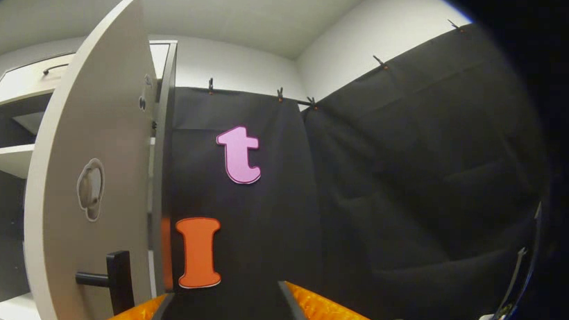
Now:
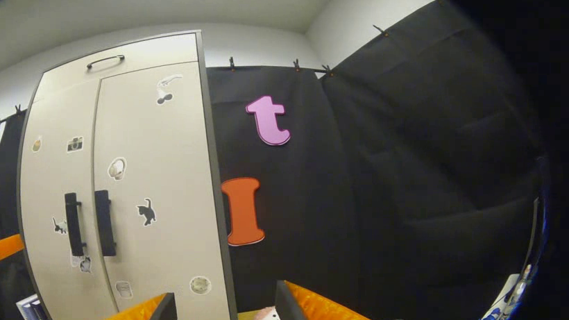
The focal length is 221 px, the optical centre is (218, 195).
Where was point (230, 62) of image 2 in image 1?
[209, 84]
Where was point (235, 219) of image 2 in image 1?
[190, 261]
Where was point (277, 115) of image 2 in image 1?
[250, 150]
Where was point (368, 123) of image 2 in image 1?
[348, 164]
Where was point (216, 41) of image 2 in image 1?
[200, 59]
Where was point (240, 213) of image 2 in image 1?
[196, 255]
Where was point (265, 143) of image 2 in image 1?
[232, 180]
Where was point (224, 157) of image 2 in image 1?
[182, 191]
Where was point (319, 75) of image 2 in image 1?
[302, 107]
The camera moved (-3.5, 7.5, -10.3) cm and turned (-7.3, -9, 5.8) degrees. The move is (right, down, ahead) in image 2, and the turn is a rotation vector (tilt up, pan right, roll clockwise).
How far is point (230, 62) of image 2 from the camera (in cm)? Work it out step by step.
Same point in image 1: (209, 84)
Lens distortion: too large to triangulate
Depth by eye ≈ 113.3 cm
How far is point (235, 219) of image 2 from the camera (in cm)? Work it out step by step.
Same point in image 1: (190, 261)
Lens distortion: too large to triangulate
Depth by eye ≈ 98.4 cm
